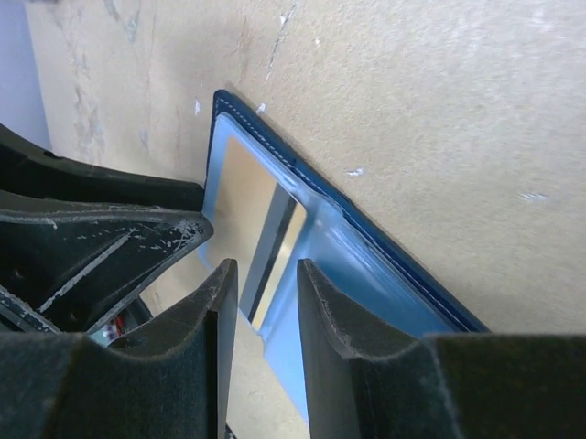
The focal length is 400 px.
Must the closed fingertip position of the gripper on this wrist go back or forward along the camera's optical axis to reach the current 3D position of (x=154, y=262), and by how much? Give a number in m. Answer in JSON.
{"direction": "forward", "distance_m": 0.029}

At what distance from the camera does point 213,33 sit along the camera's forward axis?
0.179m

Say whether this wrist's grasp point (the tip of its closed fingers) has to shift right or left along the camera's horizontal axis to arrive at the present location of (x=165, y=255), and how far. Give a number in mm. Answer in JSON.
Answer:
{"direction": "left", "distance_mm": 48}

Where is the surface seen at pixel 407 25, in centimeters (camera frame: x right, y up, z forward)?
(3.1, 5.3, 11.0)

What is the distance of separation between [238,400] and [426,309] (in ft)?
0.610

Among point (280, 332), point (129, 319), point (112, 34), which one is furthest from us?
point (129, 319)

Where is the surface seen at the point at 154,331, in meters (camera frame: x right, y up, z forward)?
(-0.028, -0.023, 0.078)

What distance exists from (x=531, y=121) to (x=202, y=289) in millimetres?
91

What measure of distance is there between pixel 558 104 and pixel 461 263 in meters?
0.047

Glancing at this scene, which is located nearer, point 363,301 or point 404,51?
point 404,51

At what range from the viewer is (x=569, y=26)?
0.084 meters

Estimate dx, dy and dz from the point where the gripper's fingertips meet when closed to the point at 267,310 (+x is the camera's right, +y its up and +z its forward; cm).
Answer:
(-0.3, -2.7, 4.5)

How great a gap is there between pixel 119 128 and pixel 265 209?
7.68 inches

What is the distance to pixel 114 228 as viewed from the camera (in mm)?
165

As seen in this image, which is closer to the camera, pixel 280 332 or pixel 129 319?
pixel 280 332

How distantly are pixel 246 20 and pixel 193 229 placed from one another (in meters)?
0.090

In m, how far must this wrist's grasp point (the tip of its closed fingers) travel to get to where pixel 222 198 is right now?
0.061

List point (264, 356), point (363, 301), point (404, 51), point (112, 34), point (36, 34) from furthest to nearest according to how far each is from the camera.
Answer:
point (36, 34) → point (112, 34) → point (264, 356) → point (363, 301) → point (404, 51)

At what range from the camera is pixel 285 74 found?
15.1cm

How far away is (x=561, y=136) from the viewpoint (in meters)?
0.090

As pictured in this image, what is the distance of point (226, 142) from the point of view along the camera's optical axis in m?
0.181

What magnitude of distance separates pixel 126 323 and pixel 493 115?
0.379m

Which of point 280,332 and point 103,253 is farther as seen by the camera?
point 280,332

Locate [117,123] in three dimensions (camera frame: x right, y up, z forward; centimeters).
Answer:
(-13.8, 7.5, 30.6)

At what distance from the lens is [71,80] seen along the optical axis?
14.79 inches

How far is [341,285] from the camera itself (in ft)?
0.487

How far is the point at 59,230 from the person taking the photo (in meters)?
0.158
